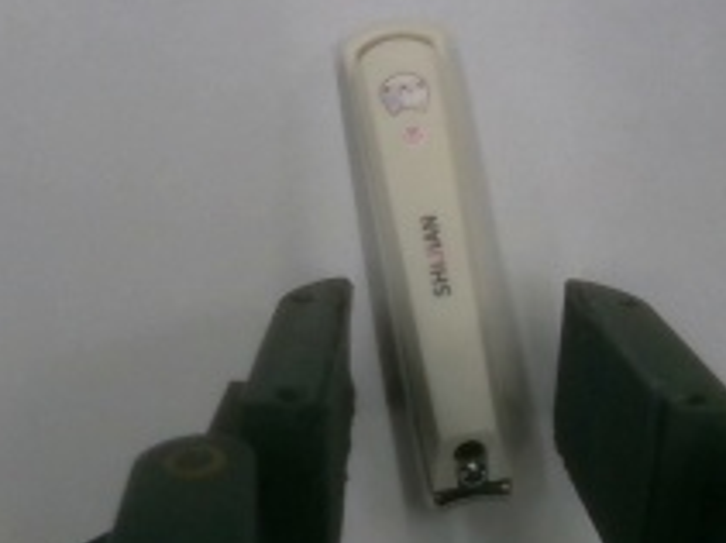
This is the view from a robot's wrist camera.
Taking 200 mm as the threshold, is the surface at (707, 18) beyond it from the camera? no
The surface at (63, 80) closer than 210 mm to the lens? yes
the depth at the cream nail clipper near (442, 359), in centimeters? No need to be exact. 10
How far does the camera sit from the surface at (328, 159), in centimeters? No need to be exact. 12
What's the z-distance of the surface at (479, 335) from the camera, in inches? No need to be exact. 4
